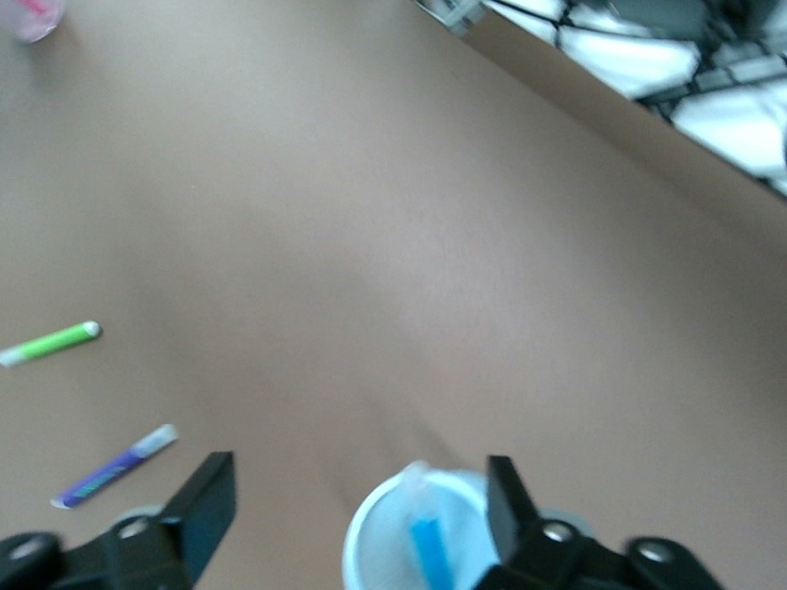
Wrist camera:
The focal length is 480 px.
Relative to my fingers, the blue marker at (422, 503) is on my right.
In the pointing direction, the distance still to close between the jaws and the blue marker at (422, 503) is 12.0 centimetres.
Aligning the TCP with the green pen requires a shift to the left.
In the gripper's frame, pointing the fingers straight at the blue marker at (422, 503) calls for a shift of 2.8 centimetres to the right and 8.2 centimetres down.
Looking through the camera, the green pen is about 48.7 centimetres away.
